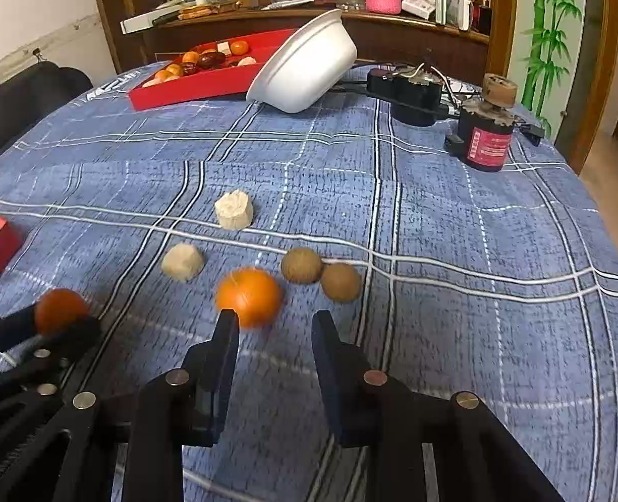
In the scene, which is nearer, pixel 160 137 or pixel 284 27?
pixel 160 137

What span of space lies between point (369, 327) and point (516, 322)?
94 millimetres

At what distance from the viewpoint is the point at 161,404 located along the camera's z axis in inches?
2.43

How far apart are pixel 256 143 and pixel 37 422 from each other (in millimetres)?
279

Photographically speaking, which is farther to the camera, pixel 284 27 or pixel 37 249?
pixel 284 27

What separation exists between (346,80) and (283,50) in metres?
0.191

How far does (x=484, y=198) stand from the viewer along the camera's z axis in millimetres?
225

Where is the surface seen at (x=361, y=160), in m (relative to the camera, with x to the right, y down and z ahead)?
(0.046, -0.078, 0.257)

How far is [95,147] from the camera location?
305mm

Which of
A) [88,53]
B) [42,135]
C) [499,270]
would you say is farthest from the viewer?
[88,53]

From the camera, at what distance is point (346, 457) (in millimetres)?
114

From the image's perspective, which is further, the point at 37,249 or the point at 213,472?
the point at 37,249

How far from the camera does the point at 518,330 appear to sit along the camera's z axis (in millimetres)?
149

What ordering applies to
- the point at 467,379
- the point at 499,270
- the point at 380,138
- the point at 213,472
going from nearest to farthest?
the point at 213,472 < the point at 467,379 < the point at 499,270 < the point at 380,138

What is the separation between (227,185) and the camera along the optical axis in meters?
0.237

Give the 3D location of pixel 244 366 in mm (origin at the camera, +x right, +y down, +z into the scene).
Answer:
(-31, 58, 144)

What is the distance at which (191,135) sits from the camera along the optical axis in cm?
30.2

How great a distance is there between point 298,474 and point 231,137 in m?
0.293

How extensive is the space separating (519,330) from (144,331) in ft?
0.721

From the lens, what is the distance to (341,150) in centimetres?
26.8

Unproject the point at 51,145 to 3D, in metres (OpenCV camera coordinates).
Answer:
(-0.391, -0.165, 0.334)

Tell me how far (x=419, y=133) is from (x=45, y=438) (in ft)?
1.156

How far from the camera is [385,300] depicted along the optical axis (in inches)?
6.63
